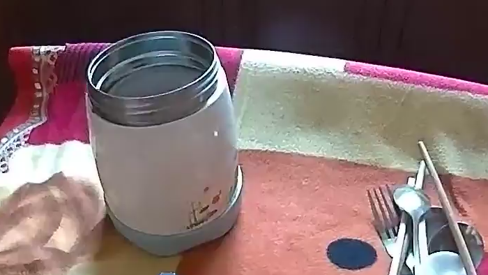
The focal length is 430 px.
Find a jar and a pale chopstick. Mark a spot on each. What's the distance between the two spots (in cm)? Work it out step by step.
Jar: pixel (162, 134), depth ≈ 23.3 cm
Pale chopstick: pixel (426, 159), depth ≈ 36.6 cm
Offset in the image plane ≈ 19.2 cm
Depth offset = 36.6 − 23.3 = 13.3 cm
Total distance = √(offset in the image plane² + depth offset²) = √(19.2² + 13.3²) = 23.4 cm
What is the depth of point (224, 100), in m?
0.257
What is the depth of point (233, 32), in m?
1.101
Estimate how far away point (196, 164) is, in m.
0.258
